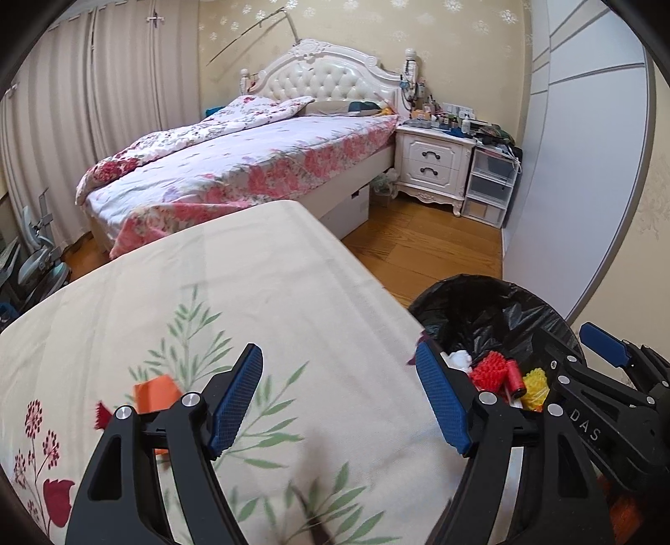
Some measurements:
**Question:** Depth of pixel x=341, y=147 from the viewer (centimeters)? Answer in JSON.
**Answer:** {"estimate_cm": 104.1}

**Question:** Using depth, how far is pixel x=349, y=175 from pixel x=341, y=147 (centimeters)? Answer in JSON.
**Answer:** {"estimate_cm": 18.6}

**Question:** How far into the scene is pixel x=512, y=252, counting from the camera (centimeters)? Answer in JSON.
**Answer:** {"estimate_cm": 110.1}

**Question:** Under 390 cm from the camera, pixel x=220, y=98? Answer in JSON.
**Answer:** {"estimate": true}

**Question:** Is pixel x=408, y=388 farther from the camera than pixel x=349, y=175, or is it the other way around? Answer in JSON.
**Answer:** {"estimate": "pixel x=349, y=175"}

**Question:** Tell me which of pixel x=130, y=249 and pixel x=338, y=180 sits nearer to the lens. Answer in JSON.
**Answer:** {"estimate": "pixel x=130, y=249"}

